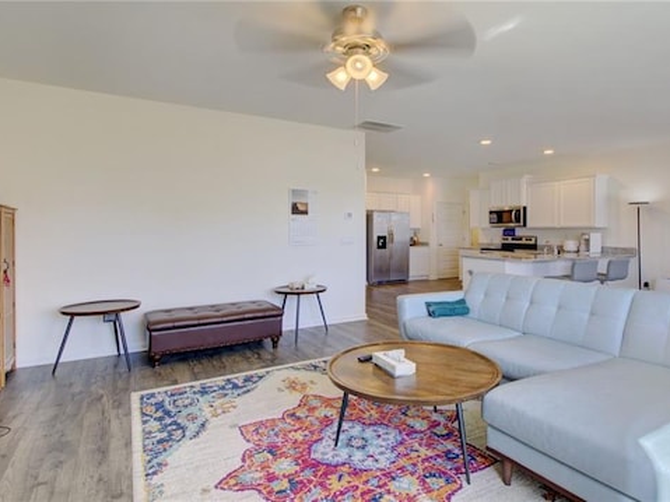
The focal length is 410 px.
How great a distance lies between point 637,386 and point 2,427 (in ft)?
12.1

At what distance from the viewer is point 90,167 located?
4.11 m

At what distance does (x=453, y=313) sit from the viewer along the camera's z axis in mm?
3539

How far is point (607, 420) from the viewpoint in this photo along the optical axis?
5.31 feet

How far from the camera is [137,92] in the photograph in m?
4.04

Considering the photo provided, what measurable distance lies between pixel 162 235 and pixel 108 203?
582 millimetres

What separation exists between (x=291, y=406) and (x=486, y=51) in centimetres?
289

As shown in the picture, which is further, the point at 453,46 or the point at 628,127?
the point at 628,127

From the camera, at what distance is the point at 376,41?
2.45 m

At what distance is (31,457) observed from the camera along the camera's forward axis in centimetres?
232

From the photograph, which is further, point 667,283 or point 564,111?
point 667,283

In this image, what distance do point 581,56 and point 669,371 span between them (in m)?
2.25

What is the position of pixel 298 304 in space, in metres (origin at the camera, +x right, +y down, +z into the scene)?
(-0.43, 0.64, 4.98)

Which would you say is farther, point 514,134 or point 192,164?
point 514,134

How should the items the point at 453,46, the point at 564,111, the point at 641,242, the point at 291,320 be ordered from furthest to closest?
the point at 641,242
the point at 291,320
the point at 564,111
the point at 453,46

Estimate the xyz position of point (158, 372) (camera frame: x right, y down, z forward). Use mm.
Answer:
(-1539, 1067, 3682)

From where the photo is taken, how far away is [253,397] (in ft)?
10.0

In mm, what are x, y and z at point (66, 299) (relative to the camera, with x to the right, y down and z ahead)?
(-2550, 466, 4041)

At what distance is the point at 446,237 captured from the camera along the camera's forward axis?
10.3 metres

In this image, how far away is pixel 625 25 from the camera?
251 centimetres

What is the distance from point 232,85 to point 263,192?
1395mm

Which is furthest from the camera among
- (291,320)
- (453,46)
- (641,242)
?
(641,242)

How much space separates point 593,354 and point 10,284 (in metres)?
4.58
